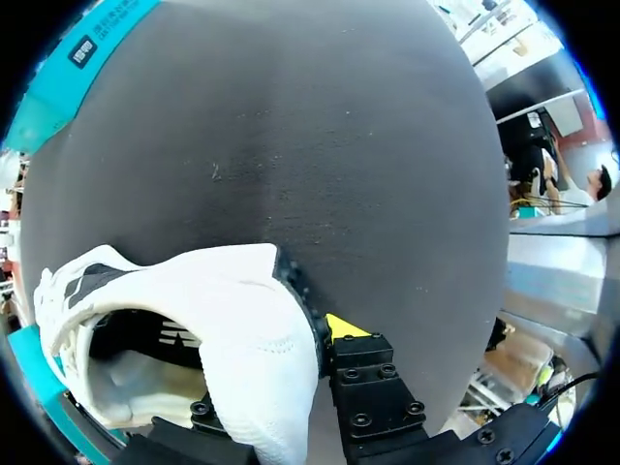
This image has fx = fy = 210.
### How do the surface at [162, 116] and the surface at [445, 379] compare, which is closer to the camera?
surface at [162, 116]

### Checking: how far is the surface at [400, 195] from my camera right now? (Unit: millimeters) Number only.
154

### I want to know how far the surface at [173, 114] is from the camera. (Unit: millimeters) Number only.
129

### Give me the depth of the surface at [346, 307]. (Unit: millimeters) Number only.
152

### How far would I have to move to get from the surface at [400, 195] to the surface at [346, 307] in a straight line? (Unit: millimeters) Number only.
101

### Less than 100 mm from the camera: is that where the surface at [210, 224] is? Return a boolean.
False

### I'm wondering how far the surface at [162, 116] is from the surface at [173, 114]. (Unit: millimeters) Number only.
14

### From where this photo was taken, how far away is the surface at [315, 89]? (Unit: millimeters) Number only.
143

